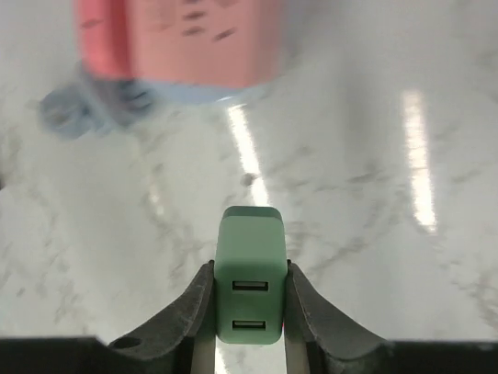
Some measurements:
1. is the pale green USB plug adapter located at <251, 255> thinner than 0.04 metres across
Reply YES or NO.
YES
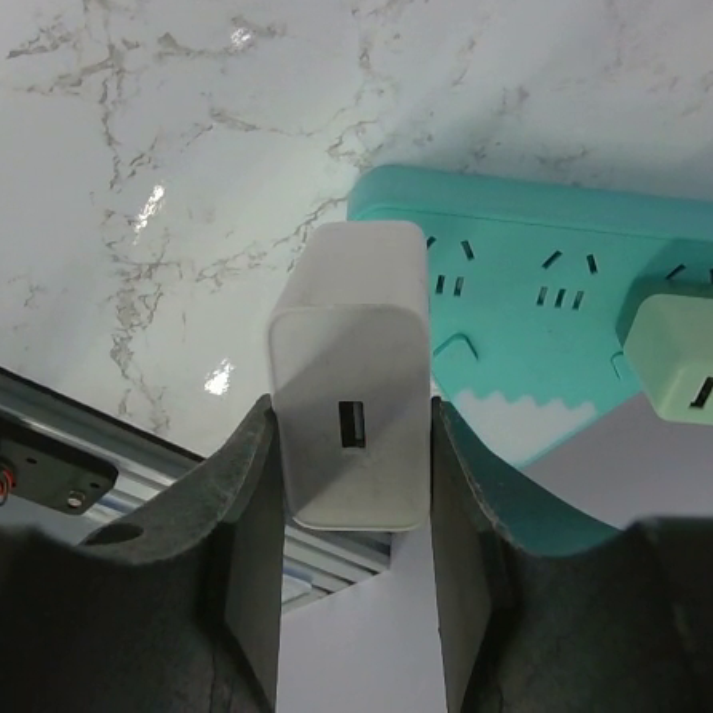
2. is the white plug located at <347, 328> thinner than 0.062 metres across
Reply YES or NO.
YES
